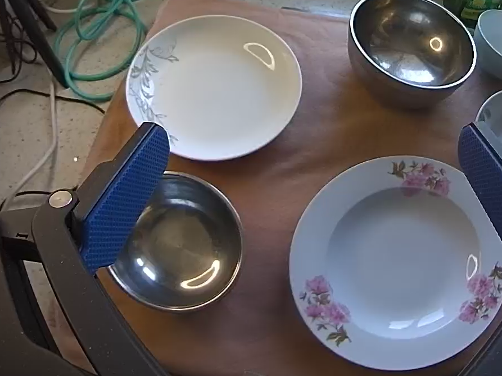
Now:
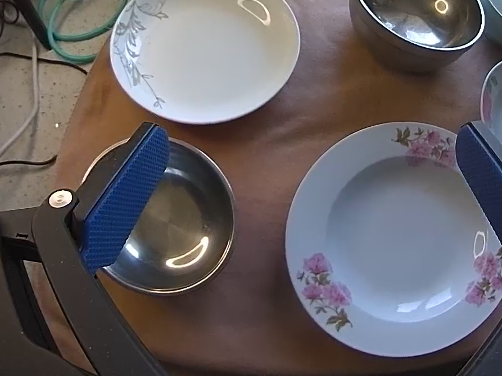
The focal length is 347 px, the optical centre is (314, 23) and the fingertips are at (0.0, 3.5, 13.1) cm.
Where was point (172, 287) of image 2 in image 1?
[184, 305]
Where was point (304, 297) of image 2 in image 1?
[307, 315]
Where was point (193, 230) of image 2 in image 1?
[205, 255]
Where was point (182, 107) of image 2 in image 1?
[193, 144]
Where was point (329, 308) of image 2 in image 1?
[329, 325]
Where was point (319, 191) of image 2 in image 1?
[321, 219]
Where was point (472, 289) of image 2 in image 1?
[465, 308]
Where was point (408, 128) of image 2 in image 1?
[404, 161]
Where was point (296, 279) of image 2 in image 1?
[299, 299]
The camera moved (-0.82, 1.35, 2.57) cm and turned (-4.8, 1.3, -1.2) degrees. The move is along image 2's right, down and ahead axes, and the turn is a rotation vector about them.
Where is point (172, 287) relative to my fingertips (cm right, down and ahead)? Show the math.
Match in image 1: (184, 305)
Lens distortion: too large to triangulate
Depth: about 15.3 cm
Right of the camera: about -8.7 cm
Down from the camera: about 16.2 cm
Offset = (right, down, depth) - fingertips = (-8.7, 16.2, 15.3) - (0.0, 3.5, 13.1) = (-8.7, 12.7, 2.2) cm
Between the fingers? no
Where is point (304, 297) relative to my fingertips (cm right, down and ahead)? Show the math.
Match in image 1: (307, 315)
Lens distortion: too large to triangulate
Depth: about 18.1 cm
Right of the camera: about -0.6 cm
Down from the camera: about 18.7 cm
Offset = (right, down, depth) - fingertips = (-0.6, 18.7, 18.1) - (0.0, 3.5, 13.1) = (-0.6, 15.2, 5.0) cm
Between the fingers? no
